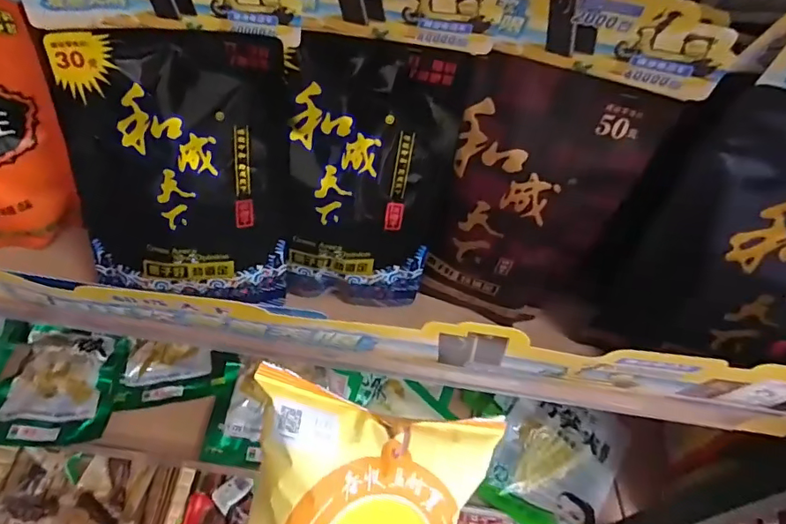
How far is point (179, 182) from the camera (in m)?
0.337
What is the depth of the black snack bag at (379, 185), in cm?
35.4
